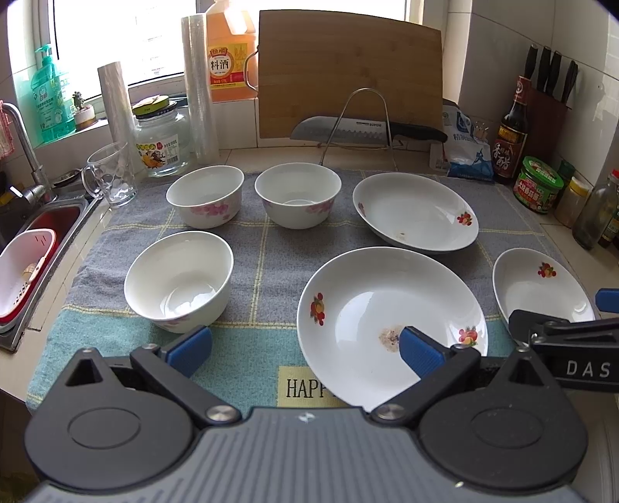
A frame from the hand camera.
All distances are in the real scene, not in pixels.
The straight-line distance between the spot at pixel (130, 195) and the spot at pixel (490, 253) is 591 mm.
The z-distance from the camera to the spot at pixel (105, 322) is 267 mm.
In the depth comparison of the spot at pixel (490, 253) and the spot at pixel (136, 203), the closer one is the spot at pixel (490, 253).
The estimated depth of the spot at pixel (195, 291) from the camera is 297 mm.
The nearer to the camera, of the spot at pixel (353, 348) and the spot at pixel (130, 195), is the spot at pixel (353, 348).
The distance between the lens and the spot at pixel (393, 201) is 418 mm.
The distance from the spot at pixel (393, 201) to the spot at pixel (195, 291) is 306 mm.
